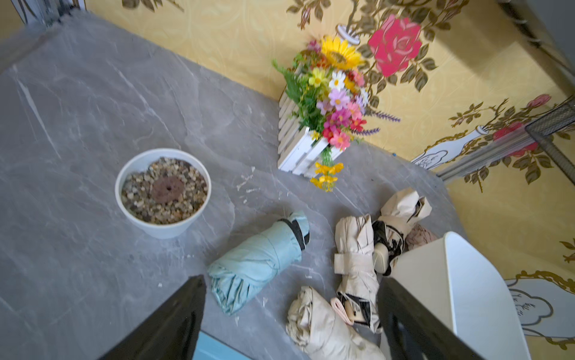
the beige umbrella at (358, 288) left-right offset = 109 millimetres right
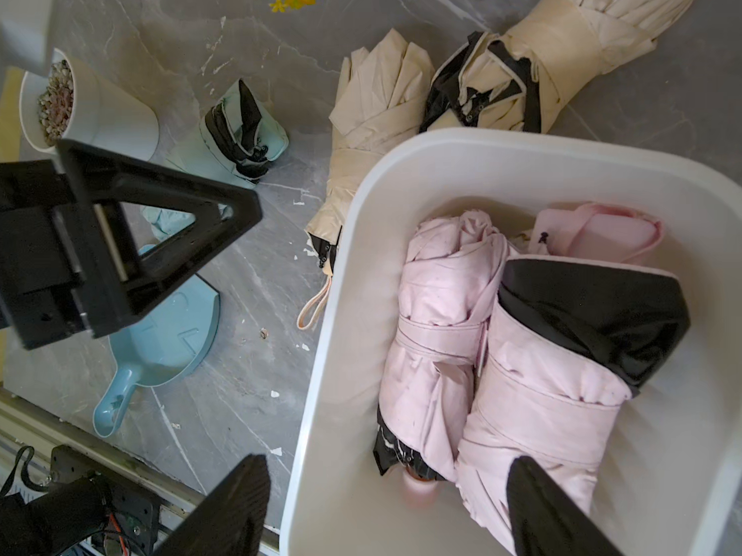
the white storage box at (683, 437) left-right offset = 117 millimetres right
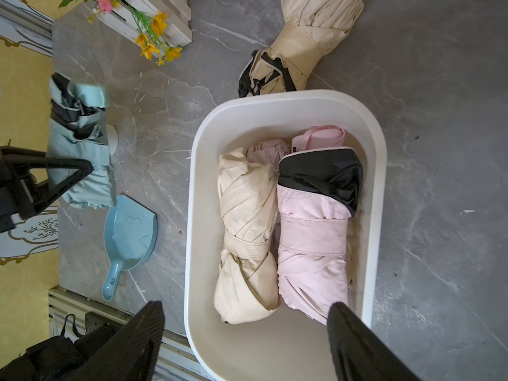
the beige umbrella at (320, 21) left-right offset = 84 millimetres right
